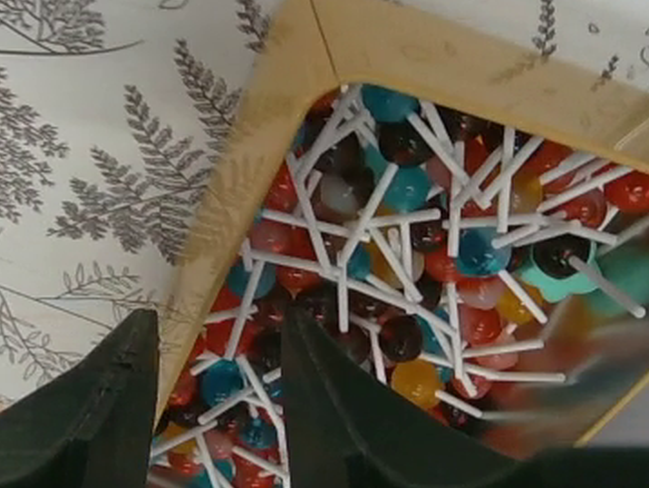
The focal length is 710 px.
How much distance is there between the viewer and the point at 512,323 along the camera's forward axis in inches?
8.61

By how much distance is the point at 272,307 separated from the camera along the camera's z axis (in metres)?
0.204

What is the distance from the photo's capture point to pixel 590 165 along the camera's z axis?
180 mm

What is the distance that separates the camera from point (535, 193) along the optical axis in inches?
7.09

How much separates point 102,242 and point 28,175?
0.030 m

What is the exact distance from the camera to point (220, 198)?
0.565ft

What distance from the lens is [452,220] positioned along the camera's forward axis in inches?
7.14

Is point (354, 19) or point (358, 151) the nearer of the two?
point (354, 19)

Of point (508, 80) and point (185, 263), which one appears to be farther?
point (185, 263)

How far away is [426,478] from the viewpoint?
6.7 cm

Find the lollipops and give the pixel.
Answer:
(406, 242)

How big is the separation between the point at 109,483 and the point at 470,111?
9.0cm

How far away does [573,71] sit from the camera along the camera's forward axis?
0.182 meters

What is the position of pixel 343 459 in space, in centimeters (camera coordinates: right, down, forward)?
(0.2, 2.2, 7.4)

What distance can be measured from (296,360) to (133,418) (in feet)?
0.090

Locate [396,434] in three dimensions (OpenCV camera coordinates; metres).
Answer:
(0.008, 0.022, 0.084)

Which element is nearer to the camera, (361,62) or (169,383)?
(361,62)

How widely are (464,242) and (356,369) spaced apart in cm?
8.7
